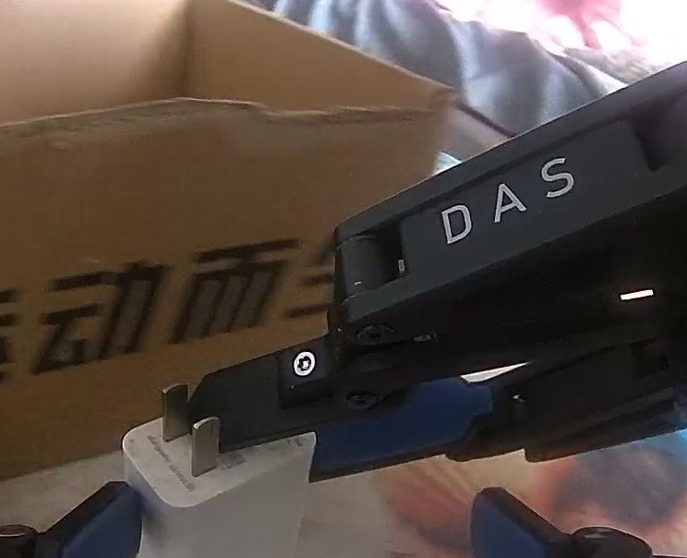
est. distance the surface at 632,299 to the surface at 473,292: 0.029 m
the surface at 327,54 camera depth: 0.250 m
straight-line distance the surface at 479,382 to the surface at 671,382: 0.048 m
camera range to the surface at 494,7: 0.780 m
